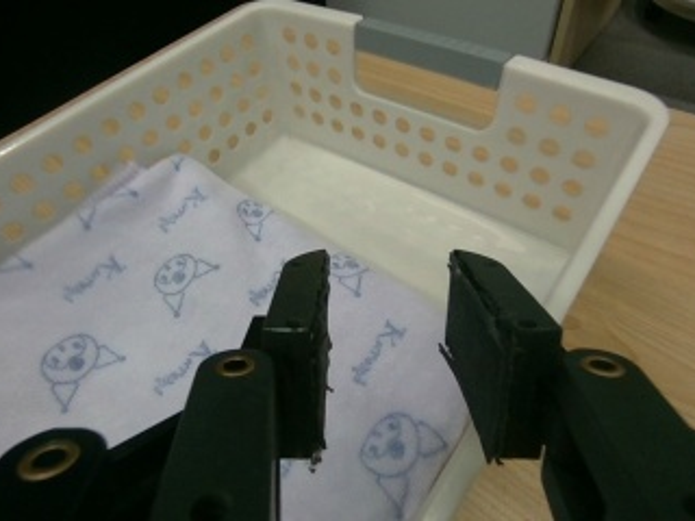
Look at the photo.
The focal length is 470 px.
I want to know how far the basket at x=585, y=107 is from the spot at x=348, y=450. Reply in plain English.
I'd say 15.6 centimetres.
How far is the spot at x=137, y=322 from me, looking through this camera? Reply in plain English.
Around 19.2 centimetres.
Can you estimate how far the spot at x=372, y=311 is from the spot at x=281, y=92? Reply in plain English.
~16.7 centimetres
